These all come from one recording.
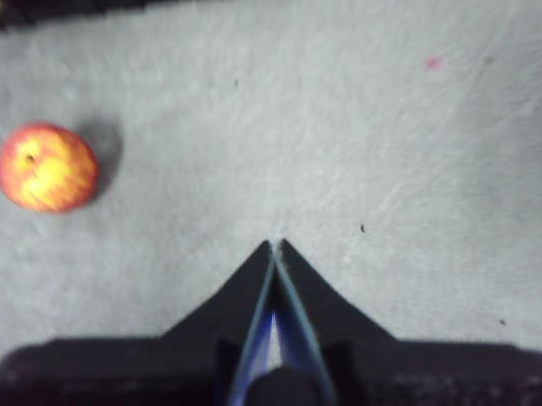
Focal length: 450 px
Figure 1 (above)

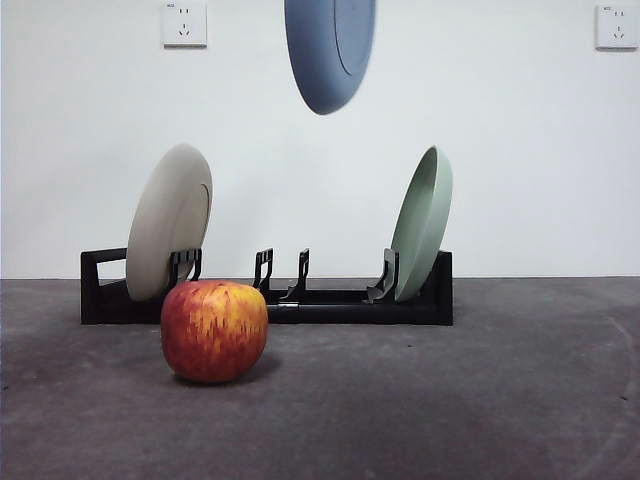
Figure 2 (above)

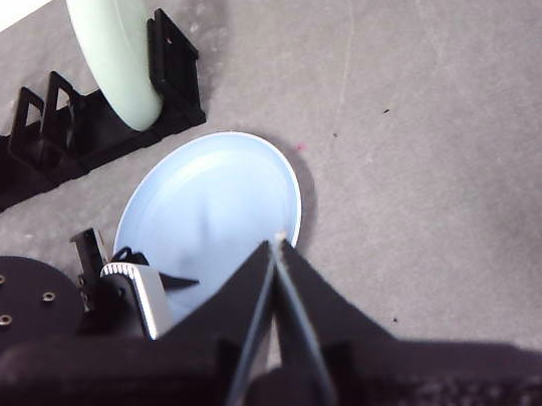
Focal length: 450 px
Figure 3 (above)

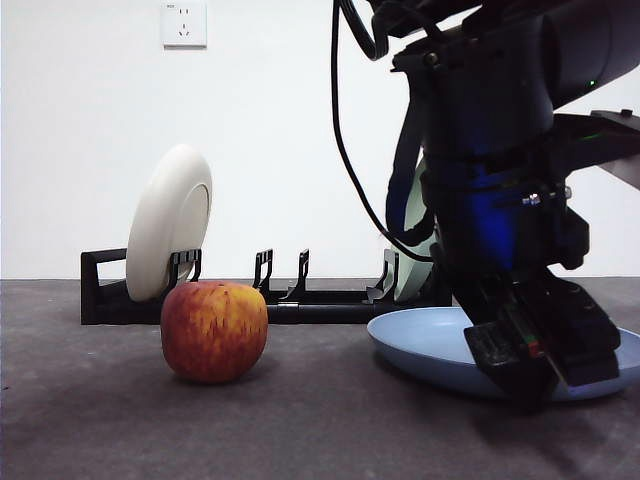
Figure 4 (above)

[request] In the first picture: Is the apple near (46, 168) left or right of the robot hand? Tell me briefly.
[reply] My answer: left.
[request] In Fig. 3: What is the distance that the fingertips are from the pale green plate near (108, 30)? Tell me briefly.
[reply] I estimate 330 mm.
